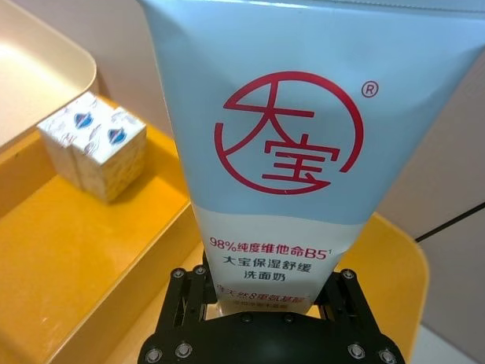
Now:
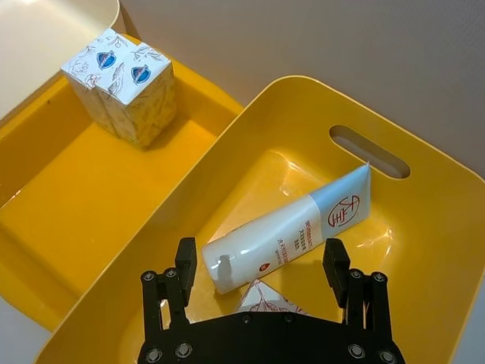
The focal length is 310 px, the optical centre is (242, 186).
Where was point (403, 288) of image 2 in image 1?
hidden
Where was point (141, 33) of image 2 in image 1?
[112, 94]
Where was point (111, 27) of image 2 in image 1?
[87, 89]
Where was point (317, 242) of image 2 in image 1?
hidden
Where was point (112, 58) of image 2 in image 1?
[89, 119]
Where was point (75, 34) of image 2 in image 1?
[44, 88]
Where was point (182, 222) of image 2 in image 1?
[150, 277]
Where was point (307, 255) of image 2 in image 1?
hidden
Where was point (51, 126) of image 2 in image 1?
[15, 178]
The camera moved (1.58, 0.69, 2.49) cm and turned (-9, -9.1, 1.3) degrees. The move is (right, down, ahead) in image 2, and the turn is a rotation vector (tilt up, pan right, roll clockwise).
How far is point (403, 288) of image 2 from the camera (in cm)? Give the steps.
Same point in image 1: hidden, so can't triangulate
Estimated depth ≈ 28.3 cm
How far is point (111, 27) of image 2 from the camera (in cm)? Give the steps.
Same point in image 1: (87, 89)
Lens distortion: small
Corrected for the turn = (87, 89) rotated by (9, 9.1, -1.3) degrees = (135, 44)
Disparity in x = 135 - 111 = 24 px
Pixels from centre = 135 - 242 = -107 px
Depth = (focal length · move right - pixels from centre · move ahead) / disparity = (310 · 1.58 - (-107) · 2.49) / 24 = (489.8 - (-266.43)) / 24 = 756.23 / 24 = 31.5 cm
